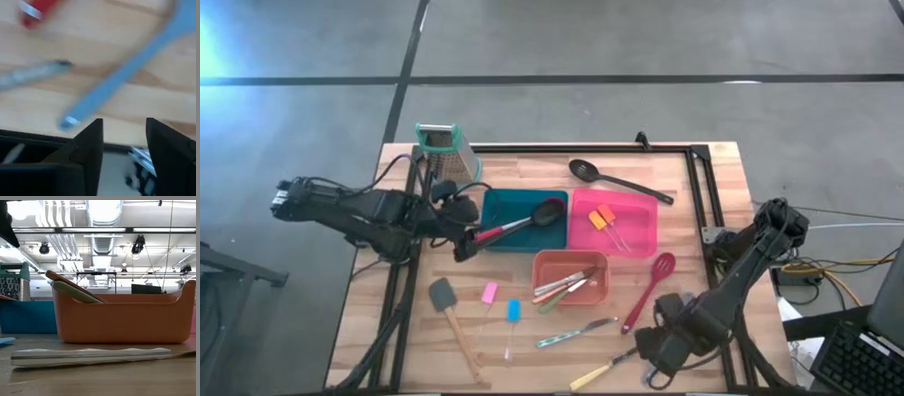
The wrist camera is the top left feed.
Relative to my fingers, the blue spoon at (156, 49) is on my right.
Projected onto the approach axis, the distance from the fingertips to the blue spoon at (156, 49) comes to 10 cm.
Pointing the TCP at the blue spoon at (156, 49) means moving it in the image up.
